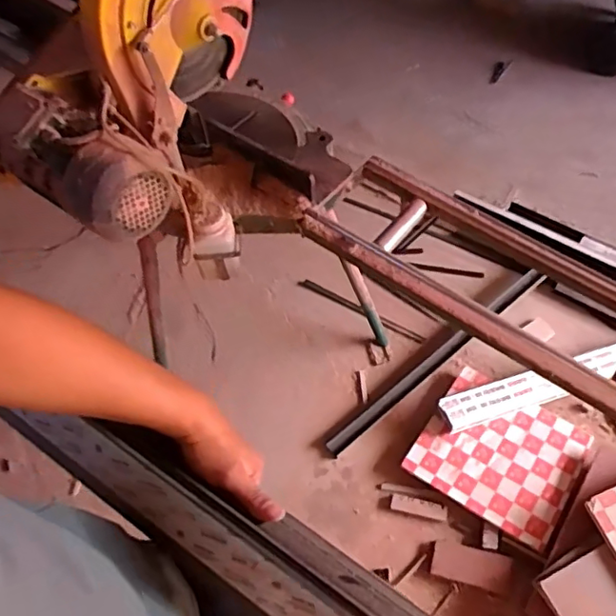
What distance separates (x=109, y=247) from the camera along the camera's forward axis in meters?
2.152

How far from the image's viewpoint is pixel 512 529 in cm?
138.4

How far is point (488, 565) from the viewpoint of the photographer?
1.359 m

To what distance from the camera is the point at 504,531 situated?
1.389 meters

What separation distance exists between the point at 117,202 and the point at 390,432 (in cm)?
98.2

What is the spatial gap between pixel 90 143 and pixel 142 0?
264 millimetres

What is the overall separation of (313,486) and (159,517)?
3.383 feet

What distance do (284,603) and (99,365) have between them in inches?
10.37

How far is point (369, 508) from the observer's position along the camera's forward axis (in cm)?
150.2

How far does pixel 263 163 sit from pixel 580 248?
1.237 metres

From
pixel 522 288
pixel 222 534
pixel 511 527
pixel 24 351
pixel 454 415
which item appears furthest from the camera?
pixel 522 288

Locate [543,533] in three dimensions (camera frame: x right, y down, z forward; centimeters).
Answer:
(60.4, 58.1, 136.6)

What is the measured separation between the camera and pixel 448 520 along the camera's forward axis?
56.54 inches

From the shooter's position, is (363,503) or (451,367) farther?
(451,367)

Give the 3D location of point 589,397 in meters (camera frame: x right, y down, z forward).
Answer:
(0.480, 0.153, 0.907)

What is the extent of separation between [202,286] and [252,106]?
73.6 cm

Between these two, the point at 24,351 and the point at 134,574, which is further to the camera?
the point at 134,574

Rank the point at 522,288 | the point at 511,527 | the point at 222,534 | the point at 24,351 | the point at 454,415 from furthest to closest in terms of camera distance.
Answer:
1. the point at 522,288
2. the point at 454,415
3. the point at 511,527
4. the point at 222,534
5. the point at 24,351

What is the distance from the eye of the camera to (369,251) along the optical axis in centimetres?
108.1

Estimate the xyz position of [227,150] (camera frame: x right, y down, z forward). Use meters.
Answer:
(-0.157, -0.318, 1.226)

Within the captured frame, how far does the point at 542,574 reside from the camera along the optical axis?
1.259 metres

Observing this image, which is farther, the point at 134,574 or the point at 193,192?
the point at 193,192

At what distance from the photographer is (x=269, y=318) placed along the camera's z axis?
192.6cm
